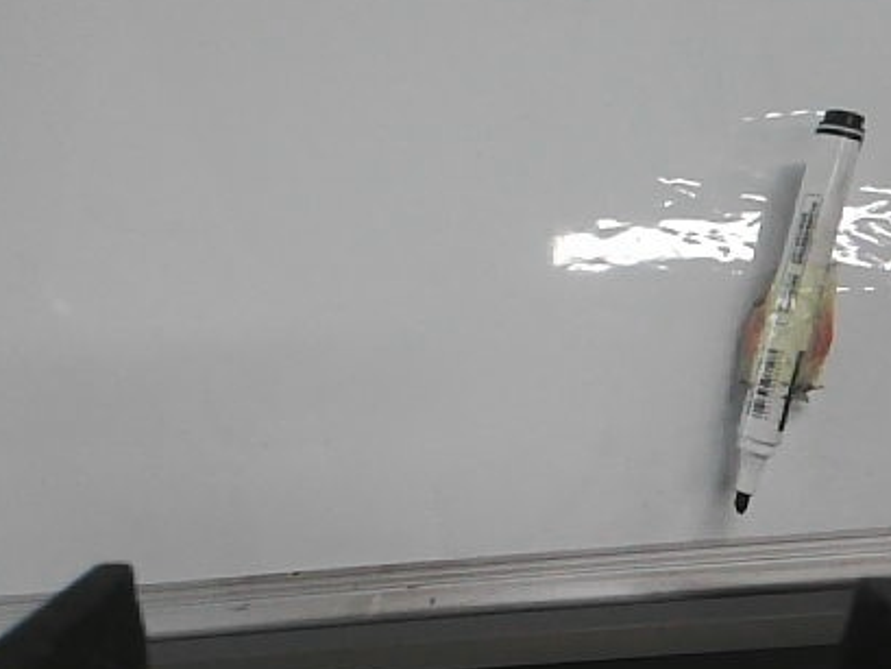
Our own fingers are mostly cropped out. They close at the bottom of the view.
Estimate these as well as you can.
how far forward must the claw go to be level with the marker
(in millimeters) Answer: 234
Which direction, left or right, aligns the end effector with the marker? Answer: right
